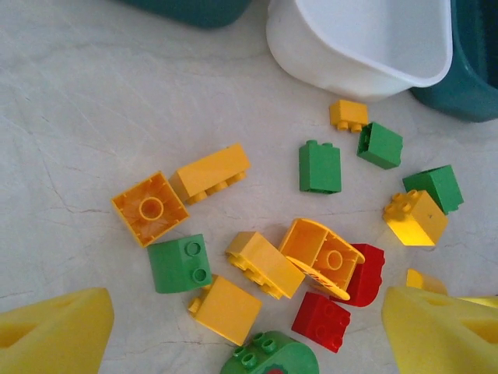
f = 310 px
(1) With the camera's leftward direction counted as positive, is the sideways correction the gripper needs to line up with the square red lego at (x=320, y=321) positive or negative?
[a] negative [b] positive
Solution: a
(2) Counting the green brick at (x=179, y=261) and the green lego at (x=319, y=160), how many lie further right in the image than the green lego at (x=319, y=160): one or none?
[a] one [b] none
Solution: b
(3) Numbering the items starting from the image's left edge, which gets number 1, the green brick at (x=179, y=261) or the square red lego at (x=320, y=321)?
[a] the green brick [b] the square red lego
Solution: a
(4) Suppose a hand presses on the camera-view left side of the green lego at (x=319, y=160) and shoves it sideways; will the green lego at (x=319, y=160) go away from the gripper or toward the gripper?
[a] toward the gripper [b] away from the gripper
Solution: b
